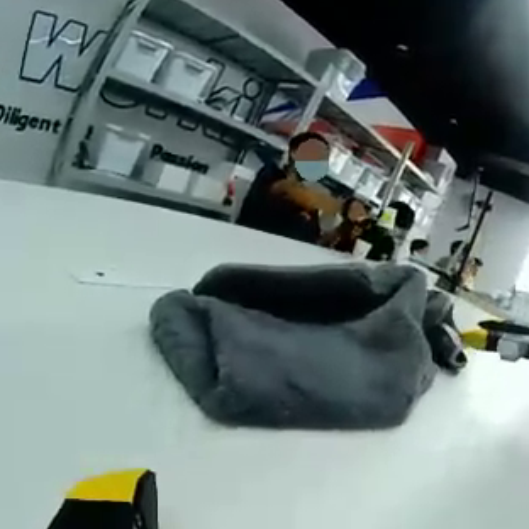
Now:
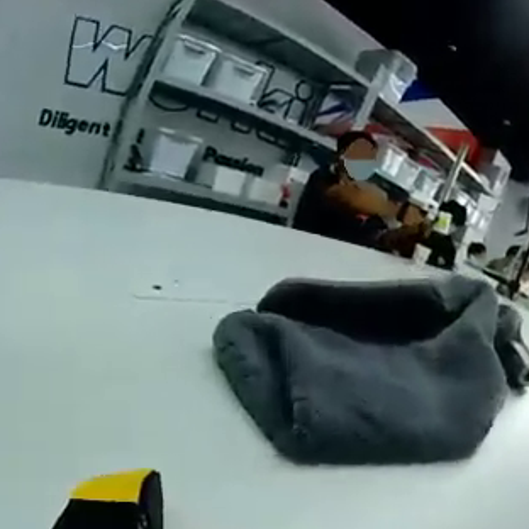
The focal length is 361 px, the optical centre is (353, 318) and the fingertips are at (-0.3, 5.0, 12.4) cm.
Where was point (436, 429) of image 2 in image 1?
[363, 400]
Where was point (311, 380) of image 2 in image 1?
[240, 354]
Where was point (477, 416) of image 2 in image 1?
[403, 388]
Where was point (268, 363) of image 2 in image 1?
[200, 338]
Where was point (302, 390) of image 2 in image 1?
[230, 362]
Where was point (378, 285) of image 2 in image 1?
[308, 270]
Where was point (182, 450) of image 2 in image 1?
[124, 425]
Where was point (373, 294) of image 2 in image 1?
[303, 278]
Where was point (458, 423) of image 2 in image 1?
[385, 394]
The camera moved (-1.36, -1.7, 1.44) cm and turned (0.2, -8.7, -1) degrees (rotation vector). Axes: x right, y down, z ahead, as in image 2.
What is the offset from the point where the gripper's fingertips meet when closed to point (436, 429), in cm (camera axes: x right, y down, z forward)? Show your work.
In image 1: (363, 400)
Lens distortion: too large to triangulate
Depth ≈ 23.6 cm
Right of the camera ≈ 5.7 cm
Down from the camera ≈ 7.7 cm
Offset = (right, down, depth) − fingertips = (5.7, 7.7, 23.6) − (-0.3, 5.0, 12.4) = (6.0, 2.7, 11.2) cm
Would closing now pinch that exact spot? no
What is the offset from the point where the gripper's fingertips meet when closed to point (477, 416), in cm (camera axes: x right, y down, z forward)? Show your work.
In image 1: (403, 388)
Lens distortion: too large to triangulate
Depth ≈ 26.2 cm
Right of the camera ≈ 9.6 cm
Down from the camera ≈ 7.6 cm
Offset = (right, down, depth) − fingertips = (9.6, 7.6, 26.2) − (-0.3, 5.0, 12.4) = (9.9, 2.6, 13.8) cm
Would closing now pinch that exact spot? no
